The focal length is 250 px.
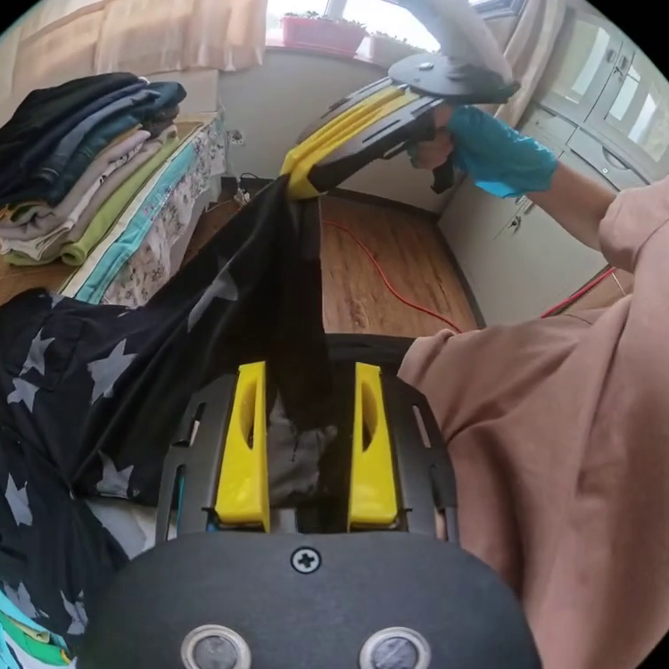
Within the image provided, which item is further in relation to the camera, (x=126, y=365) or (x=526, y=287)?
(x=526, y=287)

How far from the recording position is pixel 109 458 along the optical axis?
174 mm

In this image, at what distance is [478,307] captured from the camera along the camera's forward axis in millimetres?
1434

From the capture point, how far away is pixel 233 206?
140.4 centimetres

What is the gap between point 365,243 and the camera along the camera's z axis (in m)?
1.496

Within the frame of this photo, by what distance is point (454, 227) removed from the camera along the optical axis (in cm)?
164.5

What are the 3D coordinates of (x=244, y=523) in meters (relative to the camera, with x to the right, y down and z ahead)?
(-0.024, 0.052, 0.054)

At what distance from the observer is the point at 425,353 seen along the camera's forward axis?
0.723 feet

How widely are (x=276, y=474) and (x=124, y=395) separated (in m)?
0.176

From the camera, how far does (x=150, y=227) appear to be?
0.528 metres

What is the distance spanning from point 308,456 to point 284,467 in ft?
0.065

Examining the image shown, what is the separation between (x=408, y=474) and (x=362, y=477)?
0.014 metres

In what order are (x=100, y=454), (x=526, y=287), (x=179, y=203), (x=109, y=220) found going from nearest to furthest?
(x=100, y=454) < (x=109, y=220) < (x=179, y=203) < (x=526, y=287)

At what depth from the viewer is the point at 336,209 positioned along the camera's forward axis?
1.617 metres

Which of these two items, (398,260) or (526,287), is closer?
(526,287)

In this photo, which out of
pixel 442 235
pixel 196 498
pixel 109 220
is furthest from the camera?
pixel 442 235

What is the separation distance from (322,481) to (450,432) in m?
0.100

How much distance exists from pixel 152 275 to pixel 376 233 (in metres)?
1.363

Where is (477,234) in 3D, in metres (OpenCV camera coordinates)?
(0.924, -0.661, 1.434)

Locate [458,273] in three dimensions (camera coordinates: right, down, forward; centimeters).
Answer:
(85.0, -42.9, 160.1)

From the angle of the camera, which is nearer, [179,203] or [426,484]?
[426,484]

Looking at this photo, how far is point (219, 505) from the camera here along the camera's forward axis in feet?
0.179

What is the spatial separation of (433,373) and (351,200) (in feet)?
5.980
